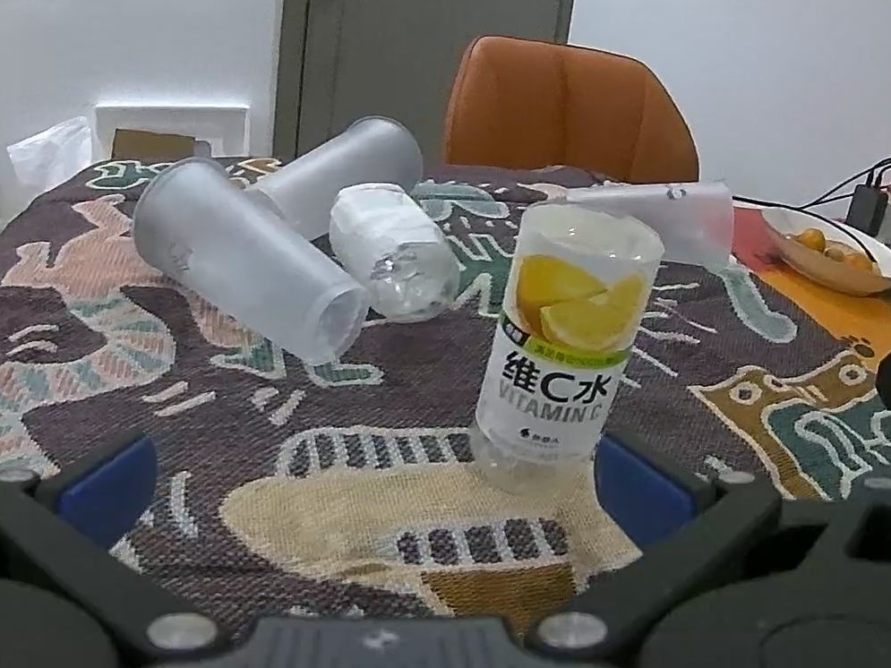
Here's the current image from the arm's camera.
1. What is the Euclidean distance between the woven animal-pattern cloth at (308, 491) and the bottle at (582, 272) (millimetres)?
151 millimetres
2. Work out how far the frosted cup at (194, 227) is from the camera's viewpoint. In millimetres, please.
397 millimetres
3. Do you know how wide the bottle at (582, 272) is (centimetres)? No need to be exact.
6 centimetres
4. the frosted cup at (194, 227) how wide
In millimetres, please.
64 millimetres
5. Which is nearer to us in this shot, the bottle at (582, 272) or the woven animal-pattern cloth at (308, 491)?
the bottle
